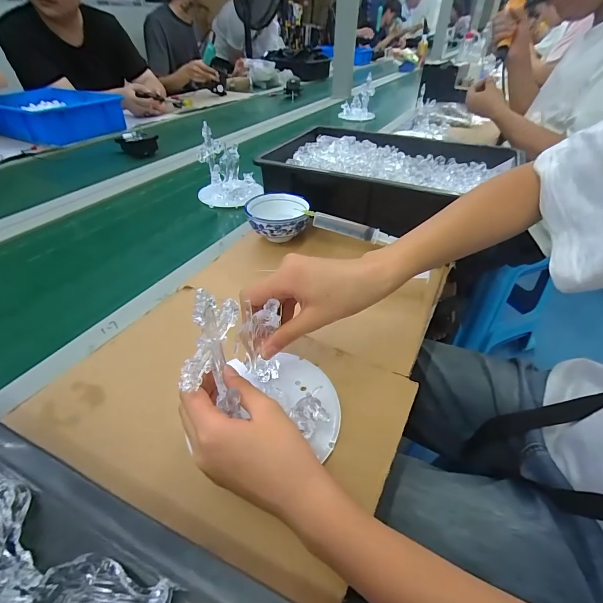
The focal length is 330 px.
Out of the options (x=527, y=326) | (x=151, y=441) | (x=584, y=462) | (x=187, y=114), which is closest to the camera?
(x=151, y=441)

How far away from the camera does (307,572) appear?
21.3 cm

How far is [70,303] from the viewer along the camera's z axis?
17.22 inches

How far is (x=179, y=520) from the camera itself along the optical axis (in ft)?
0.75

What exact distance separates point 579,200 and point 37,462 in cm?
42.2

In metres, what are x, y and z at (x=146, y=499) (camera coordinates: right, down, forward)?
(-0.112, 0.143, 0.240)

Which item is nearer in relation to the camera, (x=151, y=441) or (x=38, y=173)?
(x=151, y=441)

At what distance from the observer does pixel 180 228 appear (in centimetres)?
59.3

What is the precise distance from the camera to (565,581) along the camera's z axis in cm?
27.4

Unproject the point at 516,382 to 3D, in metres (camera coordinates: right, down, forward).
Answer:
(0.292, 0.110, 0.453)

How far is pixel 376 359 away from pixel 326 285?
0.12 m

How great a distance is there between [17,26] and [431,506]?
190.1 cm

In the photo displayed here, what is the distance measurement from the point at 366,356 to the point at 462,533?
18.0 cm

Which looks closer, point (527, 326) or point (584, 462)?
point (584, 462)

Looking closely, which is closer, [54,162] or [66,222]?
[66,222]

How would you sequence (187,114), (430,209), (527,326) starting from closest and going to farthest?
1. (430,209)
2. (527,326)
3. (187,114)

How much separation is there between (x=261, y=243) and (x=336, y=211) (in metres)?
0.13

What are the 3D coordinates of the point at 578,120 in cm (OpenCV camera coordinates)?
(56.8, -37.1, 68.2)

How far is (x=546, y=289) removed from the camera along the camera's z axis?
1.13 metres

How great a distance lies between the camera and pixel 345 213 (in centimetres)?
52.7

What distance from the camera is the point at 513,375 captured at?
1.522ft

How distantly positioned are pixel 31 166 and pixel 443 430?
1.13 meters

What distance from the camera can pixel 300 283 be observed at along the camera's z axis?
265 mm
